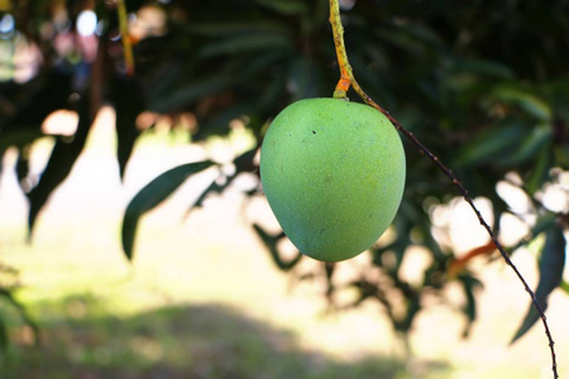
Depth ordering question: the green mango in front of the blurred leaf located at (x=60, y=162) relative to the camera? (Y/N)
Y
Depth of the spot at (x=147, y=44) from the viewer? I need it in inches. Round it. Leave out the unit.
46
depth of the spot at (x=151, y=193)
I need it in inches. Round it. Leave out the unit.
33
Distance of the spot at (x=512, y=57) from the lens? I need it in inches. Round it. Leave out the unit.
47
